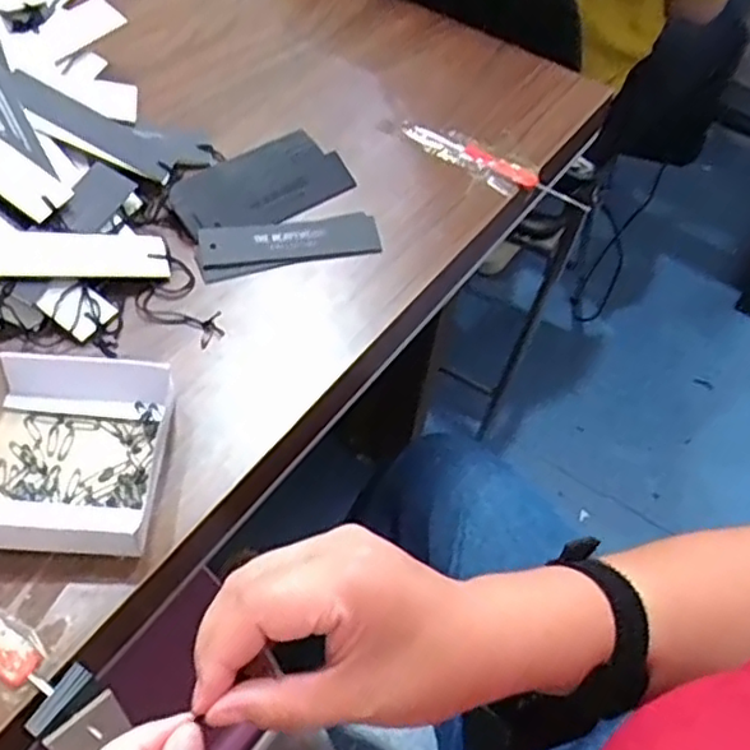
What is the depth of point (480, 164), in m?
0.604
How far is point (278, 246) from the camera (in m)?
0.529
